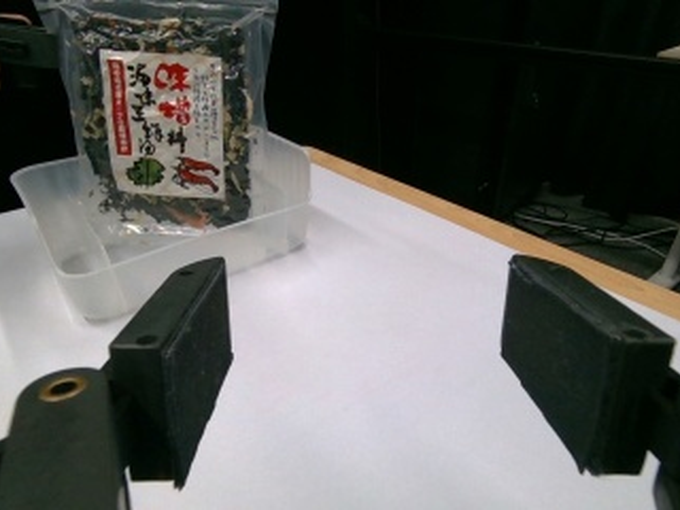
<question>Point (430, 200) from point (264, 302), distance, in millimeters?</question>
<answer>296 mm</answer>
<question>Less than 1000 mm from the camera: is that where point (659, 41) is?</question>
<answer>No</answer>
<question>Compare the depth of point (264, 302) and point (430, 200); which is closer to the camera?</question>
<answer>Point (264, 302)</answer>
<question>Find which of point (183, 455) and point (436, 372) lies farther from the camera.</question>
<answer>Point (436, 372)</answer>
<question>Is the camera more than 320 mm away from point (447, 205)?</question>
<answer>Yes</answer>
